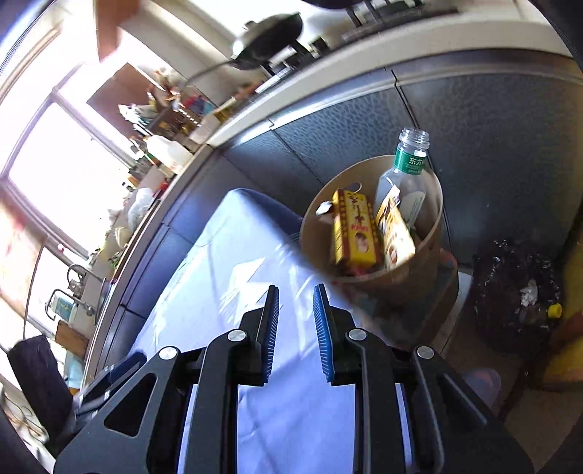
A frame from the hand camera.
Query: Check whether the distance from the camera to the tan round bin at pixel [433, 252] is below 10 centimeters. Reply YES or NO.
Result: NO.
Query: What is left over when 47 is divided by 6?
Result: 5
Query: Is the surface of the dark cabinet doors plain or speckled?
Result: Speckled
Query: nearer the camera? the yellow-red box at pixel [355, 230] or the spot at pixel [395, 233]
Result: spot at pixel [395, 233]
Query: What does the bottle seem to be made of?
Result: Clear plastic
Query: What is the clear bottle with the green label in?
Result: It is in the round tan bin, along with some packaging.
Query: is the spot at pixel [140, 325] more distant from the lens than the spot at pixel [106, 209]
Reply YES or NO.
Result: NO.
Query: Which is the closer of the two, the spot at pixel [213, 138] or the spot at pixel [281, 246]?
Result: spot at pixel [281, 246]
